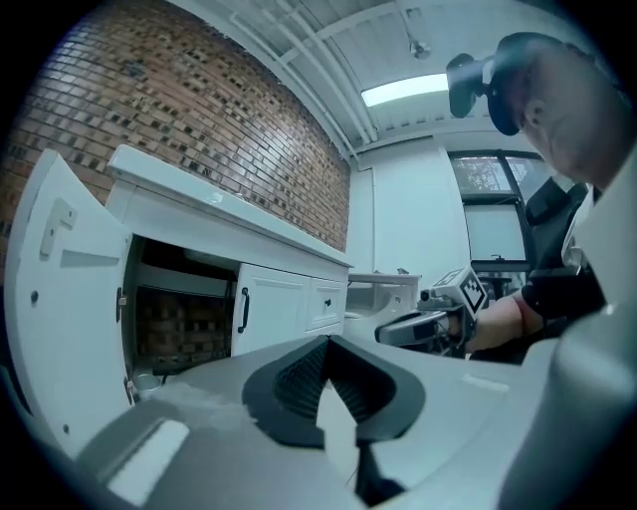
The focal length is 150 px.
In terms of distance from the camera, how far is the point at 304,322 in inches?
22.76

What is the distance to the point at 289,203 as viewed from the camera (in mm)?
1110

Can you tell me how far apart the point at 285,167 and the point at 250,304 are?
107.9 centimetres

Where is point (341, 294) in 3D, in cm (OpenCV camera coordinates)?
(11.8, 22.0, 84.5)

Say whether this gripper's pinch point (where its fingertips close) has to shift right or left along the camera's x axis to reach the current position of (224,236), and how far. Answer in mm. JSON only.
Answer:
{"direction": "left", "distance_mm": 257}

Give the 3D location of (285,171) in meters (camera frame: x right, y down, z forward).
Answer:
(-0.283, -0.662, 1.068)

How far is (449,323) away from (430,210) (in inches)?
69.05

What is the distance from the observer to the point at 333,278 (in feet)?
2.55

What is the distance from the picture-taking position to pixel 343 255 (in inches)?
31.23

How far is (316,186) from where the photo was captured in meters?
1.41

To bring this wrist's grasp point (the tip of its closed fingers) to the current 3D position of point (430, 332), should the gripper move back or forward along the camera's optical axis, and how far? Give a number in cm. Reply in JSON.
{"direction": "forward", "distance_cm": 6.3}

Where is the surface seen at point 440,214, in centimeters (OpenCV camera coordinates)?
(131.1, -45.9, 137.0)

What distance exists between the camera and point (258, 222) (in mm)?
387

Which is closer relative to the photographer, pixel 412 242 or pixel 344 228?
pixel 412 242

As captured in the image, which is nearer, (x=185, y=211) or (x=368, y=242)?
(x=185, y=211)

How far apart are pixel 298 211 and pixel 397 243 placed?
114.4 cm

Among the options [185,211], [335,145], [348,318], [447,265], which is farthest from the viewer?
[335,145]

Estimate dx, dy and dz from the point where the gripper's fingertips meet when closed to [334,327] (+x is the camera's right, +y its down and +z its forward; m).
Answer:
(0.067, 0.337, 0.666)

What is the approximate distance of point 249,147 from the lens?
0.81 meters

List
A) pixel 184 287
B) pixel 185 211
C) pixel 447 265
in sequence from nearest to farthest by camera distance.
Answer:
pixel 185 211 < pixel 184 287 < pixel 447 265

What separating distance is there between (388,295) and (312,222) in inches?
37.35

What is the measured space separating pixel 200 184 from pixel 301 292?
0.47 m

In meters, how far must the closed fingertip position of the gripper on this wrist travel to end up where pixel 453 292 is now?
0.22

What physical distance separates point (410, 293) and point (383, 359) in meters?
1.22

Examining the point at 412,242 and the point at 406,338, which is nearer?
the point at 406,338

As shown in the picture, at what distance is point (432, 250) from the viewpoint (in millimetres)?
1356

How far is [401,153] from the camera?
1.79 m
